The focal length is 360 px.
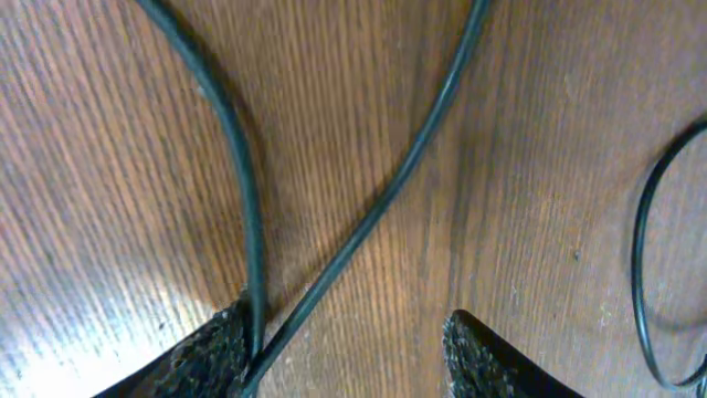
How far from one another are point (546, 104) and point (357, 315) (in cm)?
8.9

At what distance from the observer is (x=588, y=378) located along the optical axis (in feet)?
0.56

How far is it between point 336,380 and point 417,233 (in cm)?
5.5

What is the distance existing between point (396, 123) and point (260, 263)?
2.05 inches

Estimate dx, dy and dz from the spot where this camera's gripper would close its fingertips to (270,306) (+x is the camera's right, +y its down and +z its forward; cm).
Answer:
(-2.3, -0.4, 0.5)

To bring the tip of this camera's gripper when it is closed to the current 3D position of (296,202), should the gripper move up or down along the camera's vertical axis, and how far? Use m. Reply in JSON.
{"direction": "up", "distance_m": 0.033}

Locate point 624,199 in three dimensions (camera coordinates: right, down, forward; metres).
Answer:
(0.107, 0.000, 0.140)

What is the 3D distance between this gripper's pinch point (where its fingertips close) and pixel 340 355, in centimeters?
2.5

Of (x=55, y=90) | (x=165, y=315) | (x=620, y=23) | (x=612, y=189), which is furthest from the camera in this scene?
(x=612, y=189)

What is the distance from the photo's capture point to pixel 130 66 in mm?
74

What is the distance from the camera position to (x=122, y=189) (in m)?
0.08

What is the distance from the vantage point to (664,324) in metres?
0.18

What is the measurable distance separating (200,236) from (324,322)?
0.148 feet

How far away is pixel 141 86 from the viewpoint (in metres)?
0.07

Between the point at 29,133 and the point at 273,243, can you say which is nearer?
the point at 29,133

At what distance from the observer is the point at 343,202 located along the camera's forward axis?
3.89 inches

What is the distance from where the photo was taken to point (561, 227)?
0.434ft

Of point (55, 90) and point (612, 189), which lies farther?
point (612, 189)

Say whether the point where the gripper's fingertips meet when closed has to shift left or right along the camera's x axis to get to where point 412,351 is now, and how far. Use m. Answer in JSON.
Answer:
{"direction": "right", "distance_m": 0.021}

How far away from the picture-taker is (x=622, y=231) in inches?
5.72

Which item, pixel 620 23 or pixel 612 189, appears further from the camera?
pixel 612 189

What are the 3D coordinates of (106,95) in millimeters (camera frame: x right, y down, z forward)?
(-51, -22, 74)

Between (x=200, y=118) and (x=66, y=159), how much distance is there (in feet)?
0.09

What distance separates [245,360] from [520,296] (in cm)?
10.1

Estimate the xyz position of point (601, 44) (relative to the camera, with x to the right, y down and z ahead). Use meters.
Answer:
(0.079, -0.050, 0.114)

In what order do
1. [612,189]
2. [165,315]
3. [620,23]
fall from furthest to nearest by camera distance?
[612,189] → [620,23] → [165,315]

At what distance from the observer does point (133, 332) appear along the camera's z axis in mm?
90
